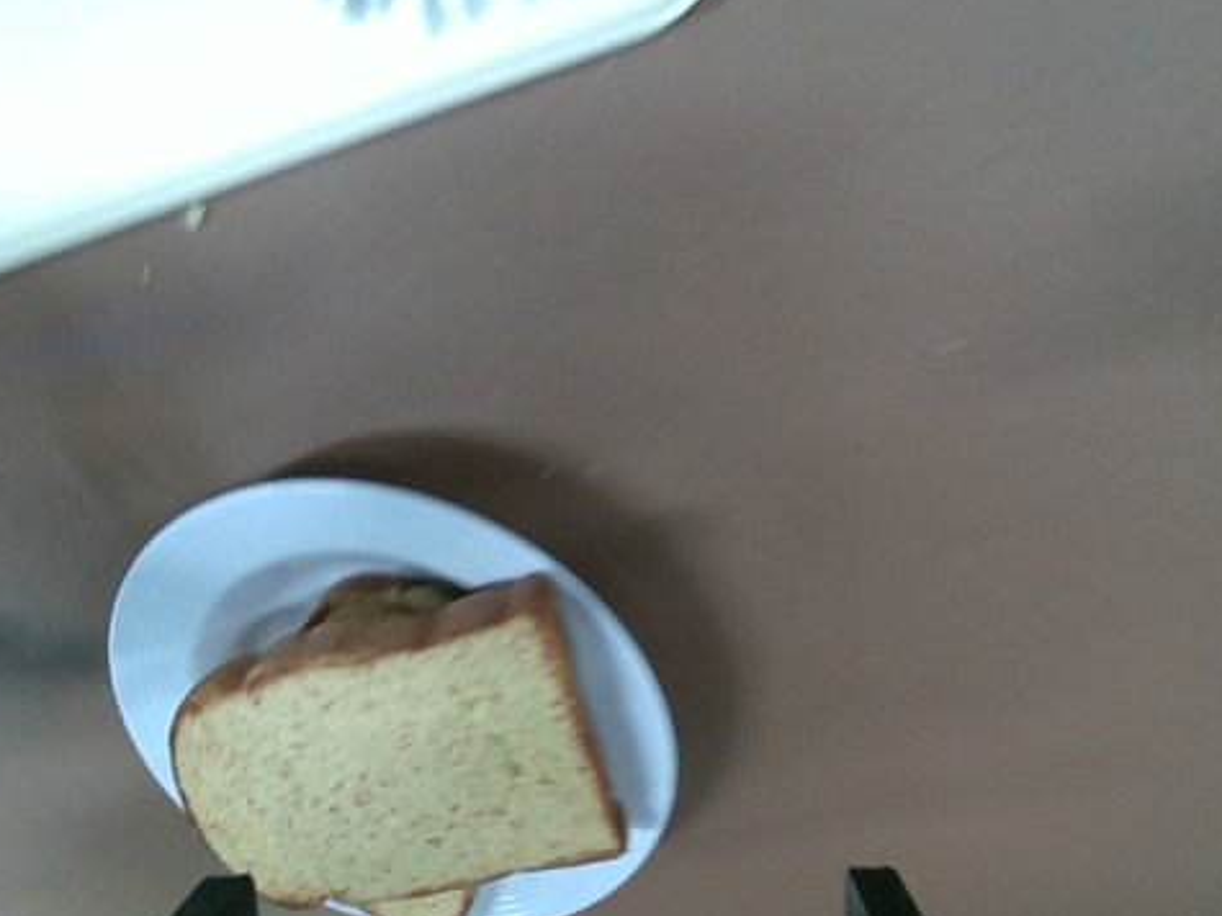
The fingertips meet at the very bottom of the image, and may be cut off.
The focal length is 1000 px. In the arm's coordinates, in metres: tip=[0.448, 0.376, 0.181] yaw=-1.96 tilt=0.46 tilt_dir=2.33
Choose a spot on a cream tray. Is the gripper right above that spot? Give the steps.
Cream tray: pixel (183, 86)
Going straight down, the gripper lands at: (694, 430)
Error right in the image ≈ -0.152 m
Error up in the image ≈ 0.100 m
Image right, in the arm's axes = (cos(yaw), sin(yaw)) = (cos(-1.96), sin(-1.96)) = (-0.379, -0.925)
Image up, in the arm's axes = (-sin(yaw), cos(yaw)) = (0.925, -0.379)
Move = error right × image right + error up × image up = -0.152 × (-0.379, -0.925) + 0.100 × (0.925, -0.379) = (0.150, 0.103) m
Goal = tip + move = (0.448, 0.376) + (0.150, 0.103) = (0.598, 0.479) m
Length of the move = √(0.150² + 0.103²) = 0.182 m
Lined up (within 0.02 m)? 0.182 ≥ 0.02, so no
